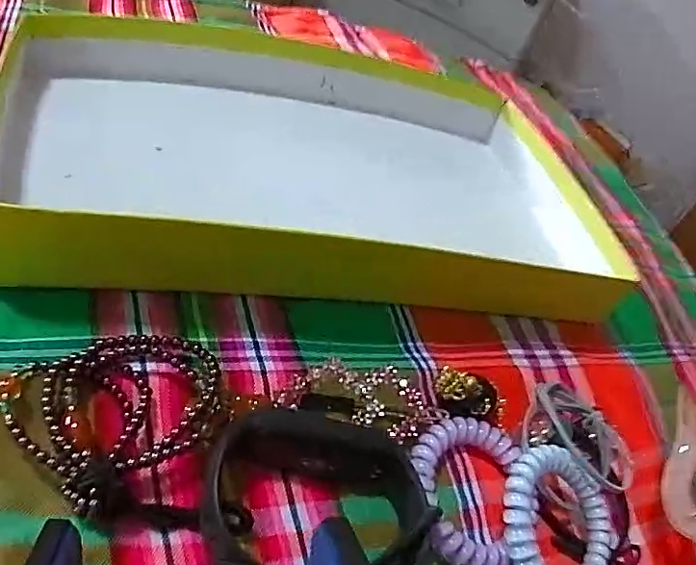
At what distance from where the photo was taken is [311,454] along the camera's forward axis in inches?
6.20

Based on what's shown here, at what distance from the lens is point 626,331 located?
11.70 inches

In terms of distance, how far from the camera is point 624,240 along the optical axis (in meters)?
0.37

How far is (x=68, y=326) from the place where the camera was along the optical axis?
6.39 inches

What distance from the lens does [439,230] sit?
0.898 feet

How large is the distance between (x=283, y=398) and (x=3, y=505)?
0.275 ft

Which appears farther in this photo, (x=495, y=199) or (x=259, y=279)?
(x=495, y=199)

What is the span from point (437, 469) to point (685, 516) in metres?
0.11

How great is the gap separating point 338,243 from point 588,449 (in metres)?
0.12

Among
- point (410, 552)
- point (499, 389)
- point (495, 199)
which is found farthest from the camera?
point (495, 199)

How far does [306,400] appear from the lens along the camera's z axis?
171 millimetres

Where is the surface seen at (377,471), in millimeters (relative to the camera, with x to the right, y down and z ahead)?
(10, 53, 164)

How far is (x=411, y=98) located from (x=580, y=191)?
0.11 meters

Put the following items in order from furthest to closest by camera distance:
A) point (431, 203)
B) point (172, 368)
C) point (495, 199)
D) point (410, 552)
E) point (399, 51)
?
1. point (399, 51)
2. point (495, 199)
3. point (431, 203)
4. point (172, 368)
5. point (410, 552)

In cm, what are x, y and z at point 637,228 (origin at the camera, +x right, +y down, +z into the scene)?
(21.3, -4.6, 39.5)

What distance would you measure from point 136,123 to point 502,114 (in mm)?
224

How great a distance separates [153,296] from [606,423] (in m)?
0.18

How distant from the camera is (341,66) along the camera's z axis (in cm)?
30.9

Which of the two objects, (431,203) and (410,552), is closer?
(410,552)

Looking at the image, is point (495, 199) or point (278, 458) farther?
point (495, 199)

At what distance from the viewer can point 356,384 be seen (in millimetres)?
178

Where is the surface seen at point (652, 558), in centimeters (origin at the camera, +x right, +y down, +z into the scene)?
(13.3, 10.2, 20.2)

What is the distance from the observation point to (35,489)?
12.4cm
